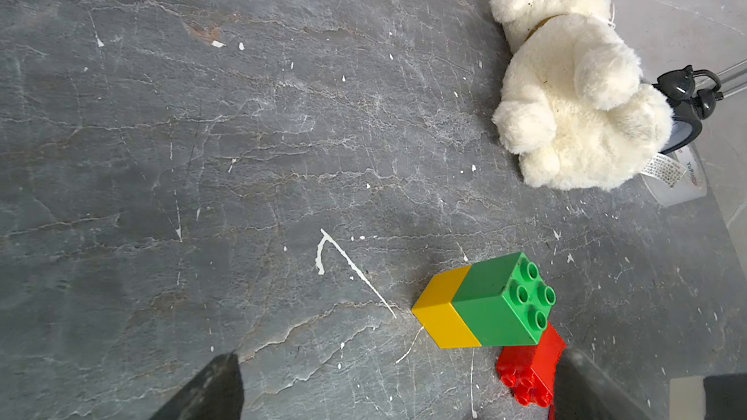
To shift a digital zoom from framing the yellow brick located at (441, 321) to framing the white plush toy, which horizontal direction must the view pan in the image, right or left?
right

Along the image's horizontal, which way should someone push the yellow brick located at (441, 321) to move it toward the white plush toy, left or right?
right

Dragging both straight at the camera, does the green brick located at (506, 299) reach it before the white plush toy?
yes

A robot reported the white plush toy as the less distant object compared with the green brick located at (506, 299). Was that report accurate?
no

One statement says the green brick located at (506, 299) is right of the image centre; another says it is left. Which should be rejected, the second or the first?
the second

